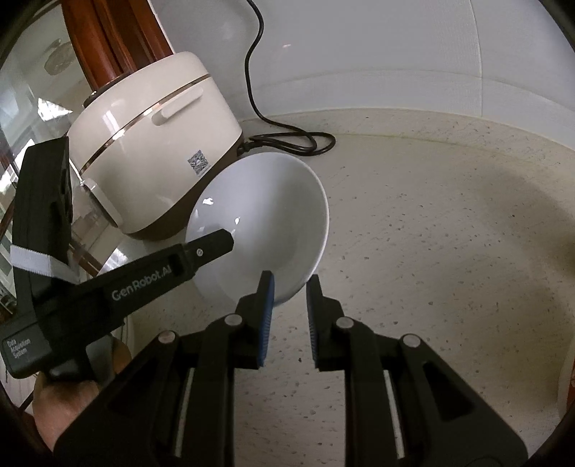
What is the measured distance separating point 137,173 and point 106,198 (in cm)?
5.6

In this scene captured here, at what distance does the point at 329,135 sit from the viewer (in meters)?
0.311

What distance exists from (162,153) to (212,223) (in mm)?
139

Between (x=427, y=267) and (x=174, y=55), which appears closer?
(x=427, y=267)

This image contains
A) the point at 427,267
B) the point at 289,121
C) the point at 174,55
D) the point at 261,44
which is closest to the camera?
the point at 427,267

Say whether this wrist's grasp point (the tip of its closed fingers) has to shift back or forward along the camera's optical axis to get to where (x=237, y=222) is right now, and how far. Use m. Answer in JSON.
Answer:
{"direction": "forward", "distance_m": 0.035}

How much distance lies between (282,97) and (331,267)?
300 mm

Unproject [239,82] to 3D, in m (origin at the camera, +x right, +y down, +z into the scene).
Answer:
(-0.093, -0.272, 0.337)

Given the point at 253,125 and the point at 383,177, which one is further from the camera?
the point at 253,125

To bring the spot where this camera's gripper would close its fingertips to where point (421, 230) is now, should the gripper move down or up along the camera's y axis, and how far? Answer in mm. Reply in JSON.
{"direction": "up", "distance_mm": 35}

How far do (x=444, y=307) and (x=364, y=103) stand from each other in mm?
277

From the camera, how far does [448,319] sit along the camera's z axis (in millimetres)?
107

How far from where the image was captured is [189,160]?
0.821 feet

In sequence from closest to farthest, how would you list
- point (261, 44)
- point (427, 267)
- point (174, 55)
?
point (427, 267) < point (174, 55) < point (261, 44)

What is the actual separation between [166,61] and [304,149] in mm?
237

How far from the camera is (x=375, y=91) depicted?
0.242 metres

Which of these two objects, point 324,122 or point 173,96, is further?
point 324,122

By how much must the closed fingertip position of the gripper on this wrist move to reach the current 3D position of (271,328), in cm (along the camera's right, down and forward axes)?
(-1.4, 3.9, 2.4)

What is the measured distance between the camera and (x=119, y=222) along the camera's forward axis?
0.758ft

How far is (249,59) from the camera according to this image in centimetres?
28.7

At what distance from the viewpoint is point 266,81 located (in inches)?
12.28

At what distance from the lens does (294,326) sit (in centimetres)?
14.9

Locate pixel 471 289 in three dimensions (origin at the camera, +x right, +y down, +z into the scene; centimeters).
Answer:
(13.1, 4.3, 11.1)

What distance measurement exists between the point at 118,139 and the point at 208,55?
27.4 centimetres

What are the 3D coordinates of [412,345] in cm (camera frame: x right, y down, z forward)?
(4.4, 4.1, 6.0)

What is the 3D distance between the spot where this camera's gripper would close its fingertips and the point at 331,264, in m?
0.055

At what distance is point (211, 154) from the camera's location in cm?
27.6
